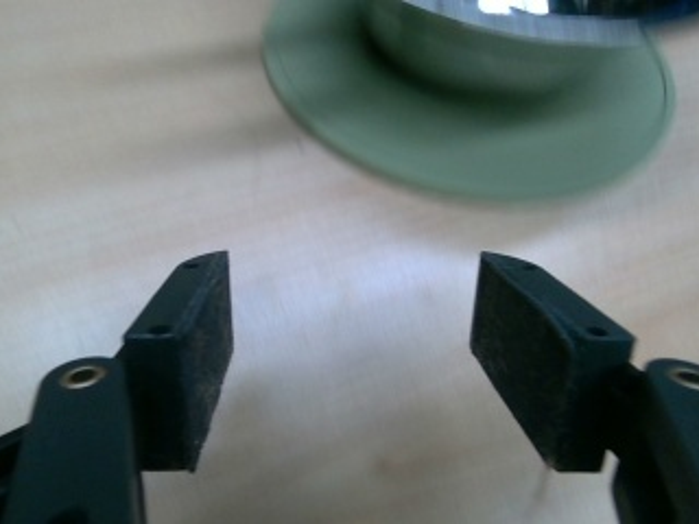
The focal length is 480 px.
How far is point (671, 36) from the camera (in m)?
0.20
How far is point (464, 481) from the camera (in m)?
0.11
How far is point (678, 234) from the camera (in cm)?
14.8
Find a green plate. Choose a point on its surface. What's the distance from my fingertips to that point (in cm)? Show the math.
Where the fingertips would meet: at (346, 293), depth: about 11.4 cm
Green plate: at (455, 132), depth: about 16.0 cm
Ahead = object depth - fingertip depth = 16.0 - 11.4 = 4.6 cm
Right of the fingertips: about 4.1 cm
Down from the fingertips: about -5.2 cm
Distance = sqrt(ahead^2 + right^2 + down^2) = sqrt(4.6^2 + 4.1^2 + (-5.2)^2) = 8.1 cm
